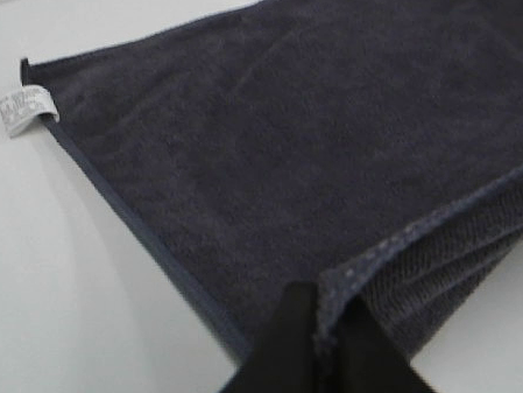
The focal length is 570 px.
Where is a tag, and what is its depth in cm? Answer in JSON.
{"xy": [18, 109], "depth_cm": 29.3}
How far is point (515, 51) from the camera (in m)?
0.342
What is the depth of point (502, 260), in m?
0.233
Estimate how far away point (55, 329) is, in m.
0.211
